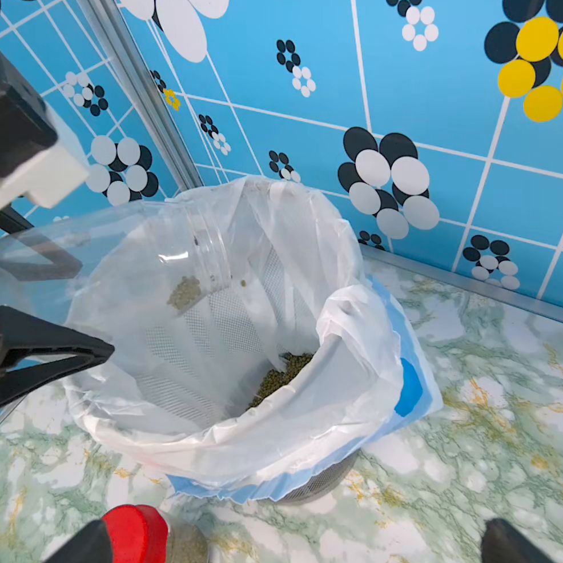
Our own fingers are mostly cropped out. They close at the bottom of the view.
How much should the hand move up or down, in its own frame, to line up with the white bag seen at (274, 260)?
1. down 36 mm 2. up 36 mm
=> 1. down 36 mm
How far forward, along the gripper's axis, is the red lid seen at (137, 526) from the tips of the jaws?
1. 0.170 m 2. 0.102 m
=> 1. 0.170 m
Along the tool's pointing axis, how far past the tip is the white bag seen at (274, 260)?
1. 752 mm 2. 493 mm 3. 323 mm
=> 3. 323 mm
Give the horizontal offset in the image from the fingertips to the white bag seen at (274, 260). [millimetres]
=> left 15 mm
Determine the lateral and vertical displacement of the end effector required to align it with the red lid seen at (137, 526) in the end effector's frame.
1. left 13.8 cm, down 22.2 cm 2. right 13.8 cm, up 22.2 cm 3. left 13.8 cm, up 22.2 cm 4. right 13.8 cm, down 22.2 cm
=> 1. left 13.8 cm, down 22.2 cm
